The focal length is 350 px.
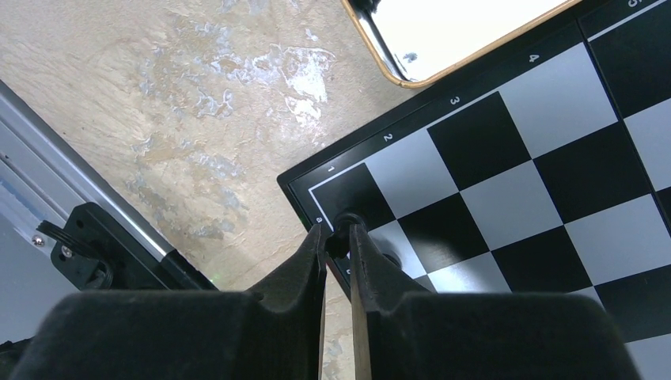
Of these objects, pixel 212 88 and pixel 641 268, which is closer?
pixel 641 268

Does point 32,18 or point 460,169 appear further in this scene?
point 32,18

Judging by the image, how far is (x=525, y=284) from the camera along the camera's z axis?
6.14 inches

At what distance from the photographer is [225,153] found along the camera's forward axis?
199 mm

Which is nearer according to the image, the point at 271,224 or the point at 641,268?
the point at 641,268

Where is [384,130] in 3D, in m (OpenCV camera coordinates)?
(0.019, -0.029, 0.153)

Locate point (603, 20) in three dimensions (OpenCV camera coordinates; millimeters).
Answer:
(92, -62, 120)

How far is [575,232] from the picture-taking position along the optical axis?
0.470ft

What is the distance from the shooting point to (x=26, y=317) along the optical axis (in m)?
0.298

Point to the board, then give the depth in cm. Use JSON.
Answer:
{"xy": [506, 150], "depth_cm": 14.1}

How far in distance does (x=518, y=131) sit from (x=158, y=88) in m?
0.192

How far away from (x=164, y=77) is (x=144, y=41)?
22 mm

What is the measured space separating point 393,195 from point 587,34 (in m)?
0.095

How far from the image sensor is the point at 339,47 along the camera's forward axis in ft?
0.535

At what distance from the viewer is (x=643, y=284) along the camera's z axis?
142 mm

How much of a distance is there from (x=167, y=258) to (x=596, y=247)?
9.69 inches

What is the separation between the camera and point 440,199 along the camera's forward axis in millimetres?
155

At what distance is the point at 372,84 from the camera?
16.4 cm
